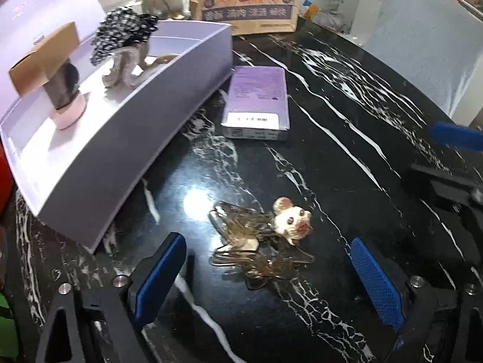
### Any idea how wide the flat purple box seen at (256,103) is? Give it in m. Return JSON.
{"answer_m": 0.051}

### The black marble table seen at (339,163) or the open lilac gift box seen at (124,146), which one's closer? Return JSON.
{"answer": "open lilac gift box"}

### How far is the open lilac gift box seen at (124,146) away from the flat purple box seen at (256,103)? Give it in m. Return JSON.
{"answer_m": 0.107}

